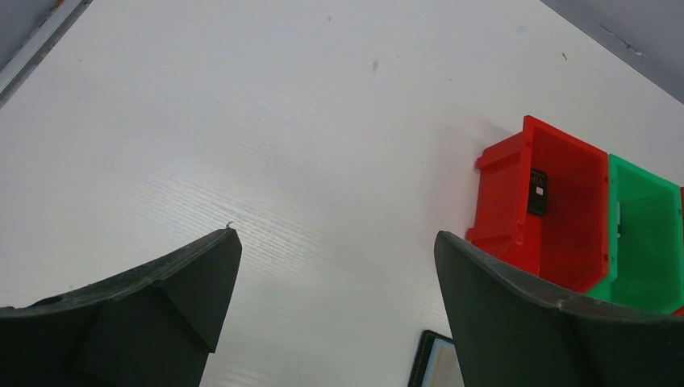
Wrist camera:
Is pixel 502,60 or is pixel 13,210 the farther one from the camera?
[1] pixel 13,210
[2] pixel 502,60
-> 2
Measure how much further back pixel 383,310 is relative to pixel 152,336.
[1] 146 millimeters
[2] 261 millimeters
-> 2
quick q: pixel 386,47 under 250 millimeters from the cam?
[1] No
[2] Yes
-> 1
What depth does the camera see pixel 389,164 at?
[1] 1547 millimeters
[2] 383 millimeters
[3] 191 millimeters
[4] 770 millimeters
-> 2
Is pixel 152,360 less than 170 millimeters away from where the picture was taken?
[1] Yes
[2] No
-> 1
dist pixel 13,210 to pixel 389,164?
[1] 327 millimeters
[2] 1407 millimeters
[3] 2920 millimeters
[4] 678 millimeters
-> 1
